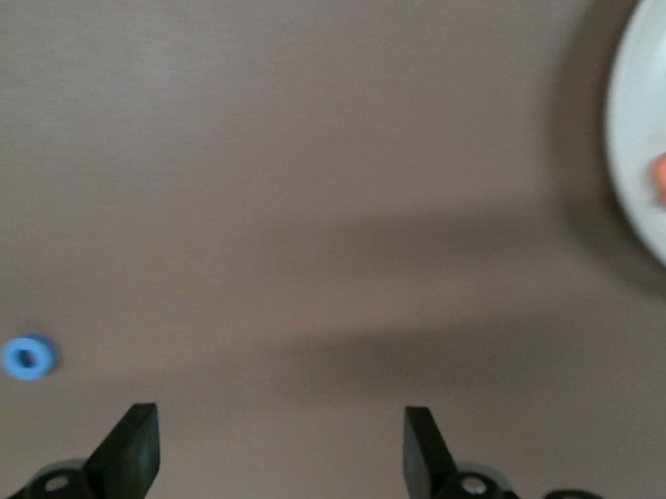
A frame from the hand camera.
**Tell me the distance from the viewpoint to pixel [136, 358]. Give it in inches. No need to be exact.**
11 inches.

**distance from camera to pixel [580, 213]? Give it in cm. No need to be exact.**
27 centimeters.

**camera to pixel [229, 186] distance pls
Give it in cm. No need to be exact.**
26 centimeters.

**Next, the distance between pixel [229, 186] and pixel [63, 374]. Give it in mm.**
144 millimeters.

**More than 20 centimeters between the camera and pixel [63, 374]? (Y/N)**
Y.

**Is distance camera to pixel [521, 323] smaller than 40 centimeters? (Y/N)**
Y.

